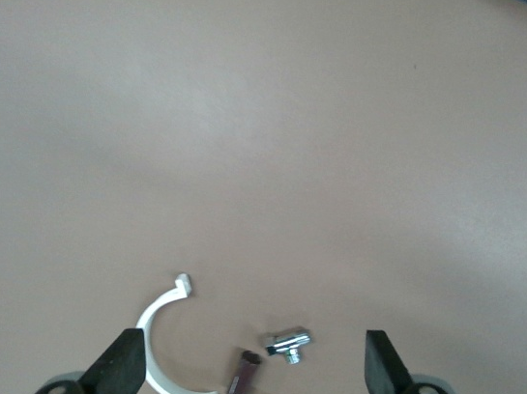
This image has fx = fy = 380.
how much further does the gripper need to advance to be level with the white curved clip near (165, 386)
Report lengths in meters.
Looks like 0.339 m.
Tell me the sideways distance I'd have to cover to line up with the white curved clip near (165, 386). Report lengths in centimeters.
About 14.8 cm left.
